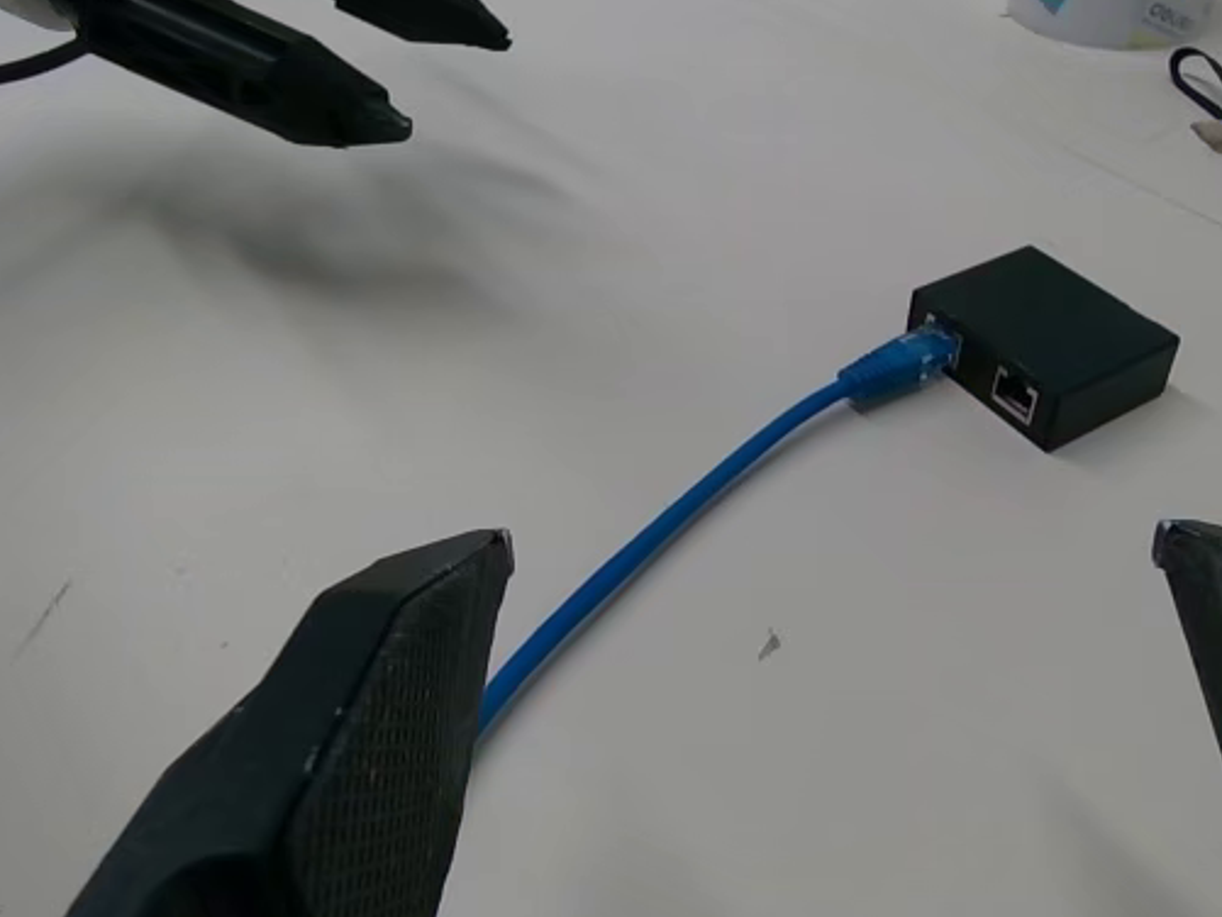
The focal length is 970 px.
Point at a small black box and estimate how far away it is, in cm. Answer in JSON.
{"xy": [1057, 354], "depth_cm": 24.0}
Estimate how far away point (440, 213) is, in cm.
31.7
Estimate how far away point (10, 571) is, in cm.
21.0
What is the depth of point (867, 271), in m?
0.297
